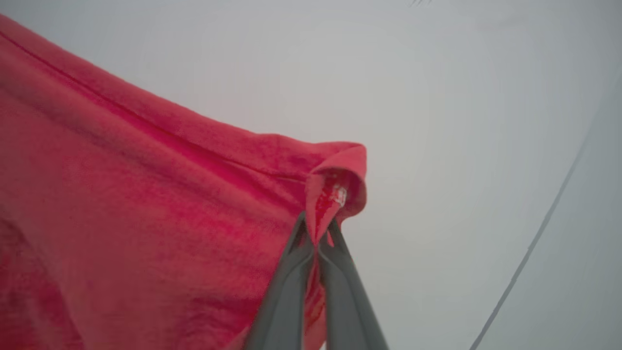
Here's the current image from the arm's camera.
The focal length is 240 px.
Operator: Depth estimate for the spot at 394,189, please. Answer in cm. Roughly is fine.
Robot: 28
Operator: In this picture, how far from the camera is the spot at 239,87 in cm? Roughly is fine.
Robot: 29
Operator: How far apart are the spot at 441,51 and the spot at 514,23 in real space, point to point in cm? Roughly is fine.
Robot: 9
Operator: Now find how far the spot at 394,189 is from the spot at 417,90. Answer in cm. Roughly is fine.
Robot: 12
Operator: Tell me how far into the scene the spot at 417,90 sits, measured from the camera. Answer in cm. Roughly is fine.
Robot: 28
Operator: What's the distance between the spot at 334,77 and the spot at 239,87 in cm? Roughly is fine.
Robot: 12
